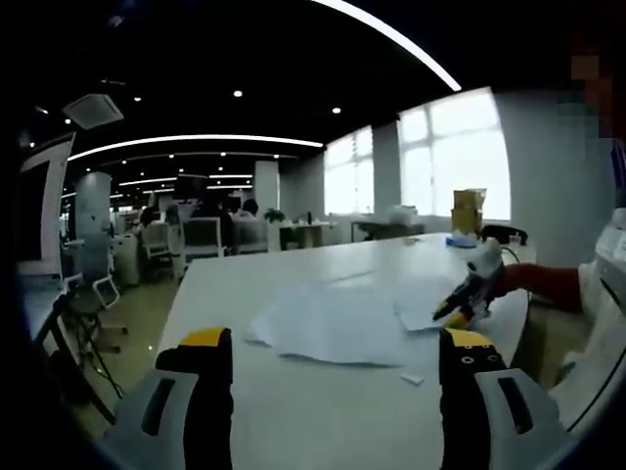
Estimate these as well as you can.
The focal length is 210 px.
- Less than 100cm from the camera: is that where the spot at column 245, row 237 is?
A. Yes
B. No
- B.
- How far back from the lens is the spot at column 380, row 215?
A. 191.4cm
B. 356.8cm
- B.
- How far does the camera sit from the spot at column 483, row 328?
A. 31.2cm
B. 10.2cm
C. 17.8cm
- A.
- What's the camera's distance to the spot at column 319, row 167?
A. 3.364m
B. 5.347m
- B.
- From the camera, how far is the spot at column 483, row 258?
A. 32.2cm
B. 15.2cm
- A.
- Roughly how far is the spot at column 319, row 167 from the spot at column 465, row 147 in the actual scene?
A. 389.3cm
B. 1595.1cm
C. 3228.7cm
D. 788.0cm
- A.
